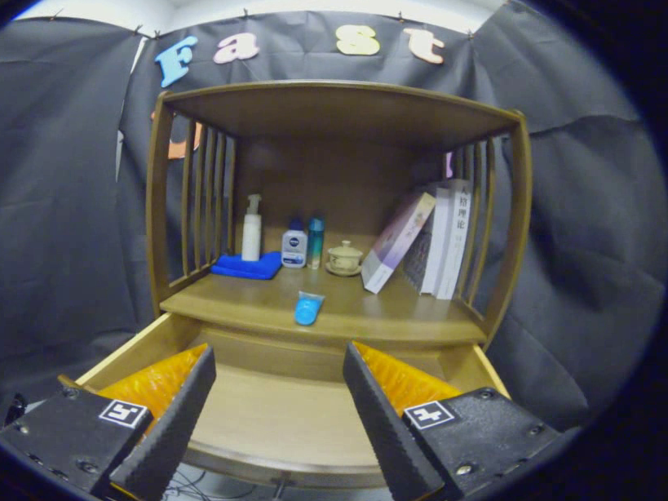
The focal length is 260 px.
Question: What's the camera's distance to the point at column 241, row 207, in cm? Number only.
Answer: 65.0

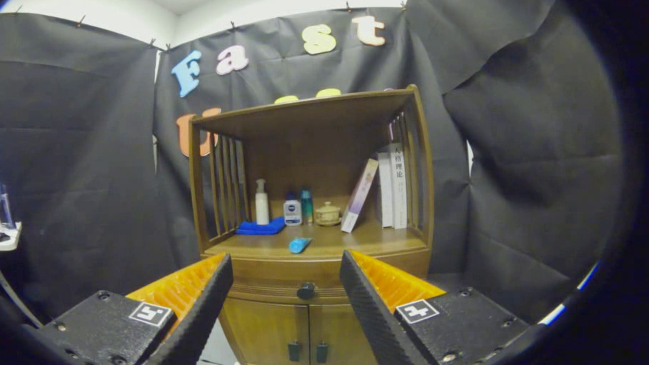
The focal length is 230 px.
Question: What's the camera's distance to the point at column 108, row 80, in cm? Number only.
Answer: 73.1

